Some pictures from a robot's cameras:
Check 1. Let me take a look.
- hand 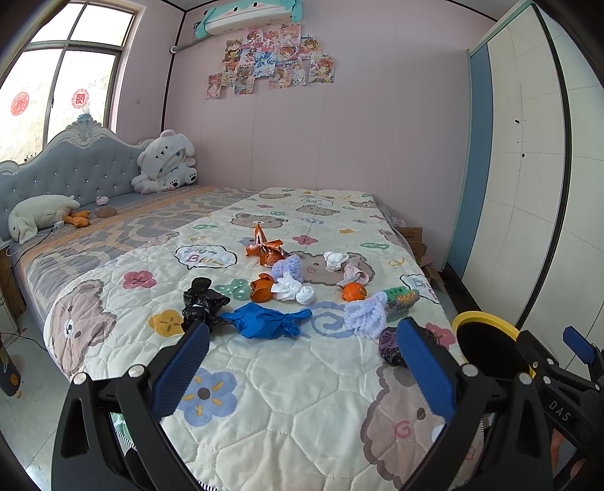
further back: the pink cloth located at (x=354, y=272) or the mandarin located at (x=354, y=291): The pink cloth.
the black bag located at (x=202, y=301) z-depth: 34.7 cm.
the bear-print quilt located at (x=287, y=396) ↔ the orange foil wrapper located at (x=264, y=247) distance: 39.6 cm.
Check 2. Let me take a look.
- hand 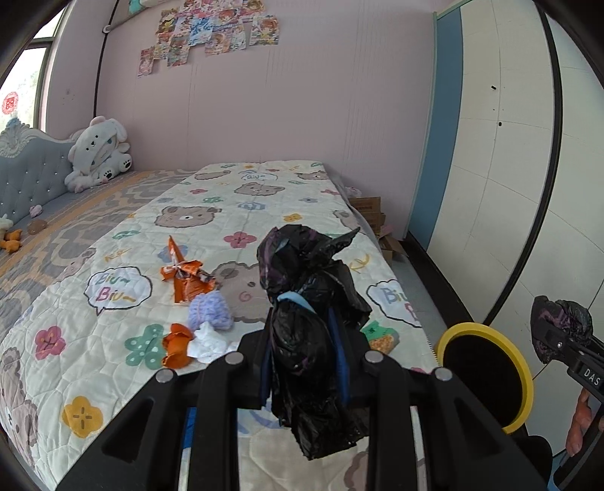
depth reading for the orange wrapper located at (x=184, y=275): 38.0 cm.
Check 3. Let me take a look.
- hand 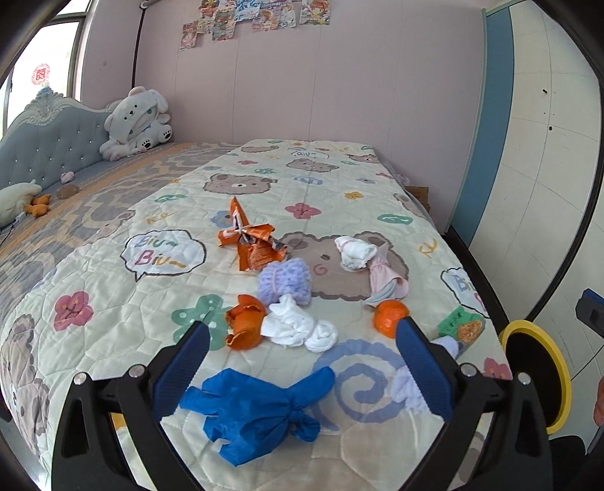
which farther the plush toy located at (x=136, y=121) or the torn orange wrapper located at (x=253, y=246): The plush toy.
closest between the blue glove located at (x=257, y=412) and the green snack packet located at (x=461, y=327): The blue glove.
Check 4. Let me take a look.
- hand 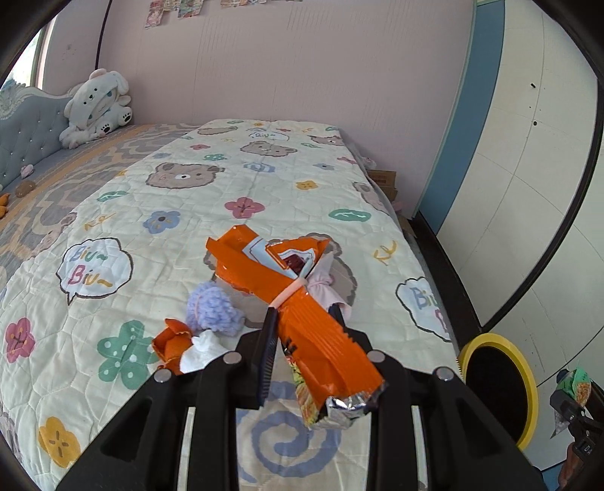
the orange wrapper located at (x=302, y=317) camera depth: 9.8 cm.
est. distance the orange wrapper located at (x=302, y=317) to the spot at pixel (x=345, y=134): 157.4 cm.
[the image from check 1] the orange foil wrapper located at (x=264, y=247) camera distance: 57.2 cm.
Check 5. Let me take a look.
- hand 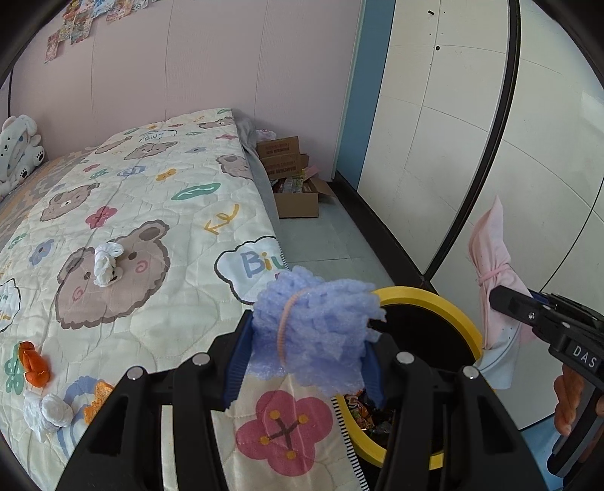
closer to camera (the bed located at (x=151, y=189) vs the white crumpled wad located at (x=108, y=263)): The white crumpled wad.
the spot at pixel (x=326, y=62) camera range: 111.2 cm.
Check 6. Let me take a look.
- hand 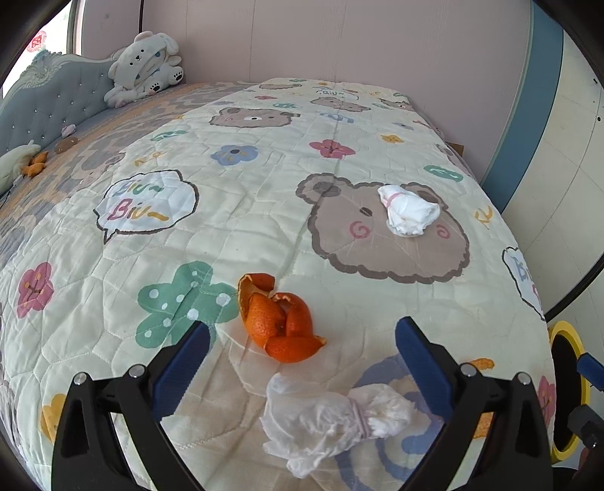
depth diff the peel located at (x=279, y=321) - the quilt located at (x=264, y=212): -10.9 cm.
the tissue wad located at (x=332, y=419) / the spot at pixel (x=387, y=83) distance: 160.9 cm.
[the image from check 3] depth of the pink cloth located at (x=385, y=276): 32.3 cm.
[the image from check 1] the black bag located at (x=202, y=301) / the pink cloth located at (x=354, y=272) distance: 32.6 cm.
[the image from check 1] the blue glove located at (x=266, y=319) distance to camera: 31.4 cm.
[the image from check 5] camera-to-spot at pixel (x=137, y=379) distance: 5.7 cm.
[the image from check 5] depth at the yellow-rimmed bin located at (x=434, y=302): 32.9 cm.
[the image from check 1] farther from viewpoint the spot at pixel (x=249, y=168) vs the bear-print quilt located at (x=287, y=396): The spot at pixel (x=249, y=168).
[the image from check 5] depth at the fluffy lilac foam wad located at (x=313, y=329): 8.2 cm.
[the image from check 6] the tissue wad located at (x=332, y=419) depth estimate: 9.7 cm.
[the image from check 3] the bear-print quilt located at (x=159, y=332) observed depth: 23.2 cm.
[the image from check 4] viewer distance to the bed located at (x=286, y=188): 58.6 cm.
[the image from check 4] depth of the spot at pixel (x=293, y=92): 122.7 cm.
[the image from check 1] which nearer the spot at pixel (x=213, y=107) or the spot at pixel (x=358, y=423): The spot at pixel (x=358, y=423).
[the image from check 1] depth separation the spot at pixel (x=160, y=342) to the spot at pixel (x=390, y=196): 144.9 cm.
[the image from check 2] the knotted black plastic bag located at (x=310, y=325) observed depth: 9.4 cm.
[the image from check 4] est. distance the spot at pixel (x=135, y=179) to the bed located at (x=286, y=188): 45.6 cm.
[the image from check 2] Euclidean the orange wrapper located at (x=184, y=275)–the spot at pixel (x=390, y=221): 172.3 cm.
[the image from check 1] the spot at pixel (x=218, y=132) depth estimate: 185.6 cm.
